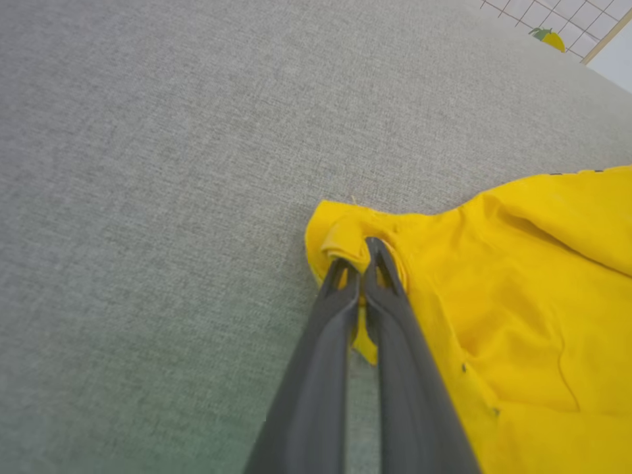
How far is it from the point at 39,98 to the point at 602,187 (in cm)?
30.2

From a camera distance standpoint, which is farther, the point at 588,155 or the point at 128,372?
the point at 588,155

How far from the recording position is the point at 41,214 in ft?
0.383

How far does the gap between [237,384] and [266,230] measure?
0.181ft

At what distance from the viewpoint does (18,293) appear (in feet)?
0.352

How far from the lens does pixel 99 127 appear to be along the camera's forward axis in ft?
0.438

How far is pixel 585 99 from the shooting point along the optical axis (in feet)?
0.806

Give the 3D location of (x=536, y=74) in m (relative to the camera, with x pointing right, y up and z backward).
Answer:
(0.185, 0.137, -0.243)

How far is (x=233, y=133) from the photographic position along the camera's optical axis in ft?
0.473

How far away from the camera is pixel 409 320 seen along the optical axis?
7.2 cm

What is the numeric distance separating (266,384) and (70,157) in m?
0.111

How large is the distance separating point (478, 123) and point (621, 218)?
0.353 feet

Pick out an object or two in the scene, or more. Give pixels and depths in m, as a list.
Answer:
- T-shirt [588, 316]: 0.149 m

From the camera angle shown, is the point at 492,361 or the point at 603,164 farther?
the point at 603,164

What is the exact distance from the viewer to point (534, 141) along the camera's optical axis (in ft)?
0.624

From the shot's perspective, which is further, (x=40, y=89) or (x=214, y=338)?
(x=40, y=89)

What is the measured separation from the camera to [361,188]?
145 mm

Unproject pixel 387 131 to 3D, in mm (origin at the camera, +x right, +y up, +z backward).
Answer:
(38, 56, -164)
